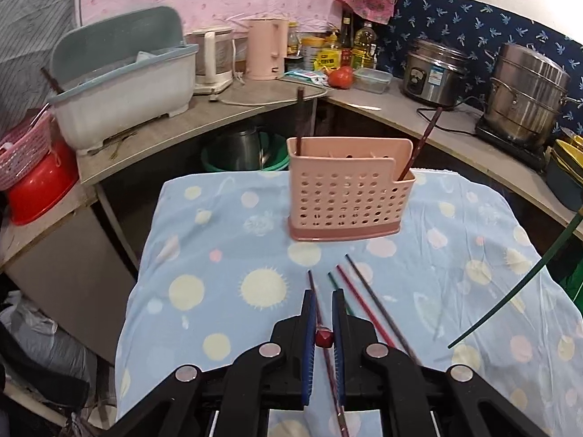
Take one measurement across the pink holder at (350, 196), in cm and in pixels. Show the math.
Actual span ≈ 16.2 cm
Edges: (355, 137), (355, 240)
Span in the image = 240 - 137 = 103 px
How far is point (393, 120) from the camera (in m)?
0.78
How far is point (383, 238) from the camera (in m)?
0.44
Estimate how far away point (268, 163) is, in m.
0.99
